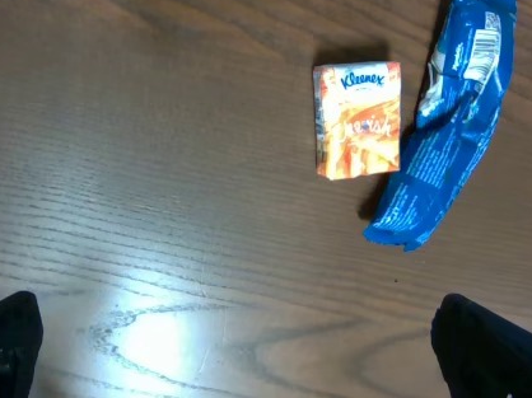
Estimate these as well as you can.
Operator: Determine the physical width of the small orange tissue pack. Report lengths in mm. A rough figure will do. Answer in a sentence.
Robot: The small orange tissue pack is approximately 55 mm in width.
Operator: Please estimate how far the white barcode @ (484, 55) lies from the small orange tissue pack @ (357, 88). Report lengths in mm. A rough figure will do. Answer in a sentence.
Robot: The small orange tissue pack @ (357, 88) lies at a distance from the white barcode @ (484, 55) of about 93 mm.
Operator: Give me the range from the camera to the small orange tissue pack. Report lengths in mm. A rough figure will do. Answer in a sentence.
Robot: Measured from the camera, the small orange tissue pack is 261 mm away.
